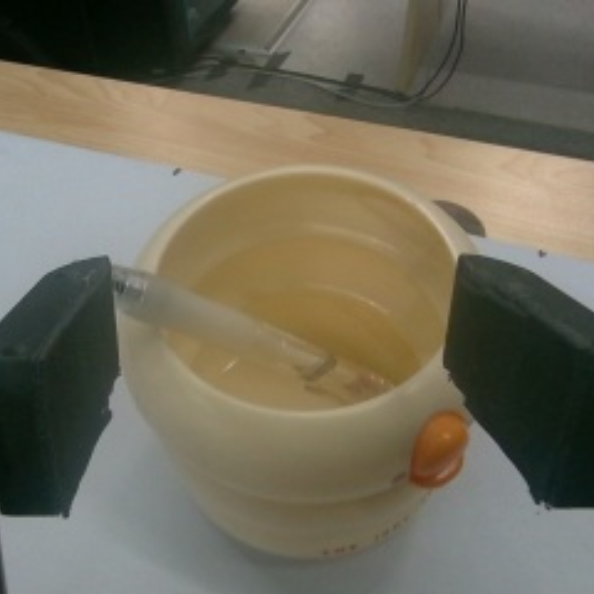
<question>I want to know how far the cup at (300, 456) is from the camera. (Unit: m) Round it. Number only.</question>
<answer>0.12</answer>
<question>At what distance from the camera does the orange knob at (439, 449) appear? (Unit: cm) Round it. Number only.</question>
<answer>12</answer>
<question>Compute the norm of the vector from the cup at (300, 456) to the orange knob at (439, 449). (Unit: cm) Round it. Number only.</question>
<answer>3</answer>
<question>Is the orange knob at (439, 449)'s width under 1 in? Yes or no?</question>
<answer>Yes</answer>
